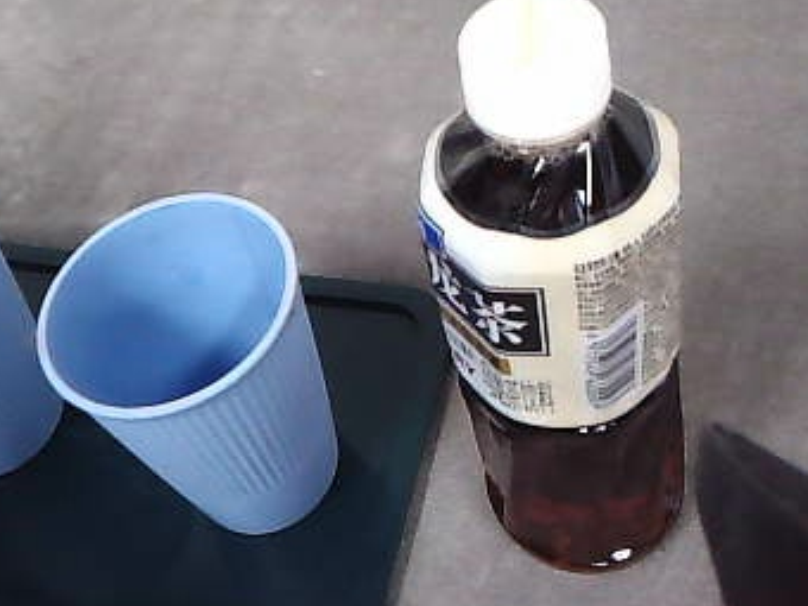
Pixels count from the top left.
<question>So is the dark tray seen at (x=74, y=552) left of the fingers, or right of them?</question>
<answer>Left</answer>
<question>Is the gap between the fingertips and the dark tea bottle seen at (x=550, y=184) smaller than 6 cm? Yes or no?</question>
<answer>No</answer>
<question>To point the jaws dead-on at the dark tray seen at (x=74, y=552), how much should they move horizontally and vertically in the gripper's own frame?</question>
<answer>0.092 m left; 0.190 m down</answer>
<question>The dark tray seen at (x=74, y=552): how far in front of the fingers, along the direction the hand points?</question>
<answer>0.218 m</answer>
